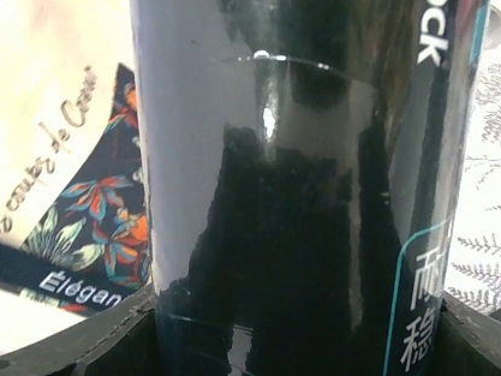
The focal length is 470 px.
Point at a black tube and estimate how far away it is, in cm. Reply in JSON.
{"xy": [308, 52], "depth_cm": 6.6}
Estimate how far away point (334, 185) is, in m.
0.072
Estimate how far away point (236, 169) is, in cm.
7.3
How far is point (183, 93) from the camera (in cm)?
7.3
